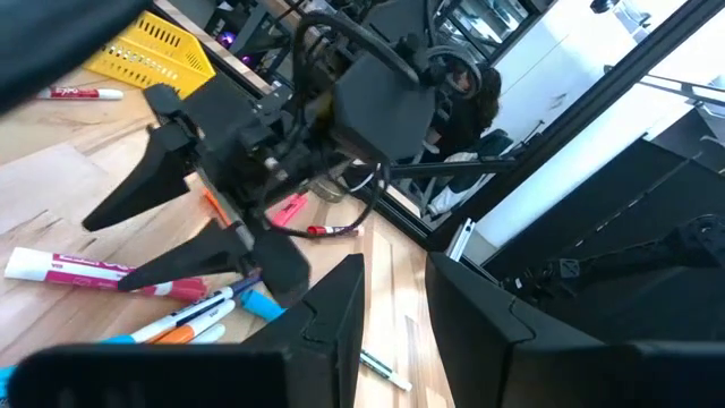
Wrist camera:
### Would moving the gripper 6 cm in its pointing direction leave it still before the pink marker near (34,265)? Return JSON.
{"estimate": true}

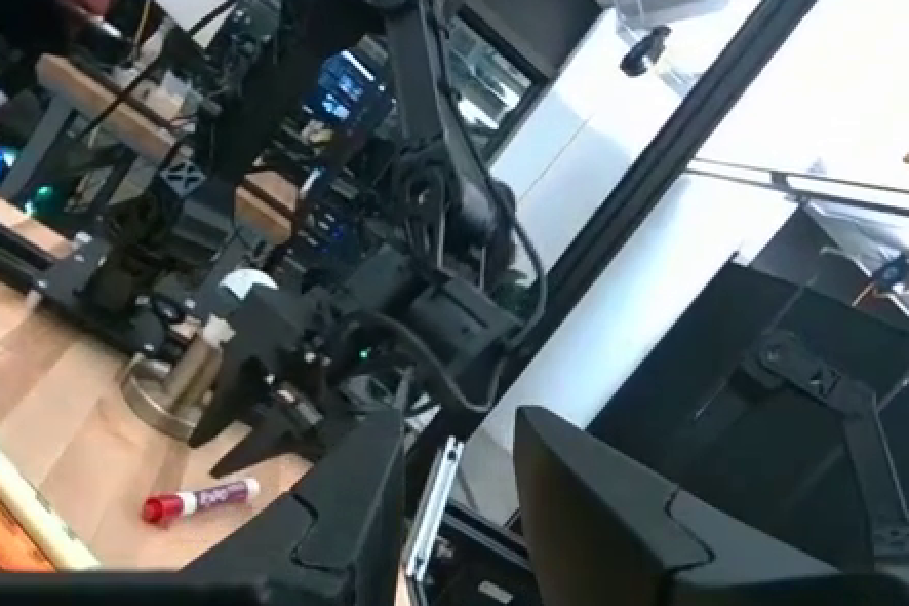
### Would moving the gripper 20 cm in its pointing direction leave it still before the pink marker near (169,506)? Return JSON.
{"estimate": true}

